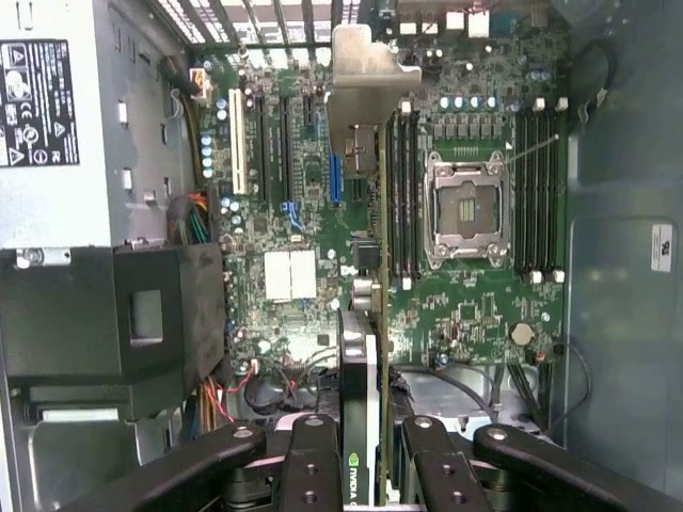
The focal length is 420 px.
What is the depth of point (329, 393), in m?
0.14
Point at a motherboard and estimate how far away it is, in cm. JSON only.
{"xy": [475, 242], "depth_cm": 37.2}
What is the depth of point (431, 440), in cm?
9.7
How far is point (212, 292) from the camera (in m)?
0.32
